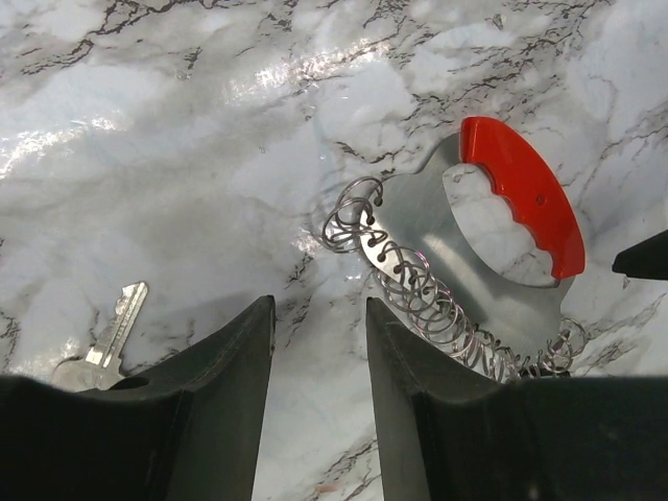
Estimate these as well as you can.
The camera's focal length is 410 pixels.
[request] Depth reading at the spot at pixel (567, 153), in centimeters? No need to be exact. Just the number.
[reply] 21
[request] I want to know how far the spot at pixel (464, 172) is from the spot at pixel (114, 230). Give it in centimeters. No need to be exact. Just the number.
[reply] 15
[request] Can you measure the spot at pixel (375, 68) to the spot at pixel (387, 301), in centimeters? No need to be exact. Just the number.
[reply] 10
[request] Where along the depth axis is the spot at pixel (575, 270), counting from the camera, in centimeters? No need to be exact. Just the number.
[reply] 23
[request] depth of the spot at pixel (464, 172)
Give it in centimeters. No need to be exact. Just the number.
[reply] 19
